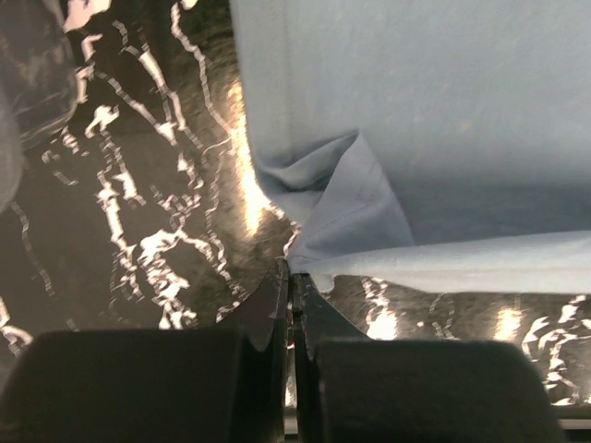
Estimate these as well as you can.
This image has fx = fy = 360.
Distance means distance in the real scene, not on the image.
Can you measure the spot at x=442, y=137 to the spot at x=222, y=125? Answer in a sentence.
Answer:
Measured in 3D, the distance from the spot at x=442, y=137 to the spot at x=222, y=125 is 11.4 cm.
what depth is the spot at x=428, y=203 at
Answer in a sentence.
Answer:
In this image, the depth of the spot at x=428, y=203 is roughly 19.5 cm.
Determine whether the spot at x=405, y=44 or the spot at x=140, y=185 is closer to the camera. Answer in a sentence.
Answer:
Between the spot at x=405, y=44 and the spot at x=140, y=185, the lens is nearest to the spot at x=405, y=44.
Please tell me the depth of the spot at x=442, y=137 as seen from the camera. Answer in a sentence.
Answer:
The range from the camera to the spot at x=442, y=137 is 18.2 cm.
